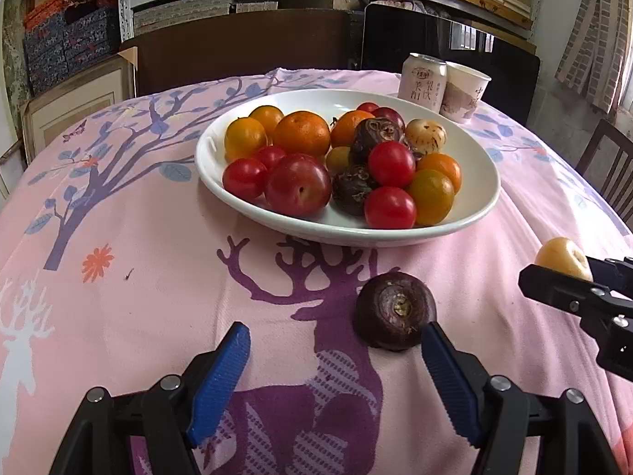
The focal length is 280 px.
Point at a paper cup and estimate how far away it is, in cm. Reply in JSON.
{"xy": [465, 84], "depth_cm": 30.9}
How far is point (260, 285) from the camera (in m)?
0.15
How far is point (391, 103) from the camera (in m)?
0.30
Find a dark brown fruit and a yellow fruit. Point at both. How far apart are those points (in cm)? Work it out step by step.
Dark brown fruit: pixel (393, 307), depth ≈ 13.0 cm
Yellow fruit: pixel (559, 253), depth ≈ 11.8 cm
Gap across the image ≈ 9.7 cm
Depth gap = 13.0 - 11.8 = 1.2 cm
Total distance = √(gap across the image² + depth gap²) = √(9.7² + 1.2²) = 9.8 cm
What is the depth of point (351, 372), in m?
0.13
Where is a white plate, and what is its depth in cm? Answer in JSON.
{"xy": [325, 107], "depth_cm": 29.6}
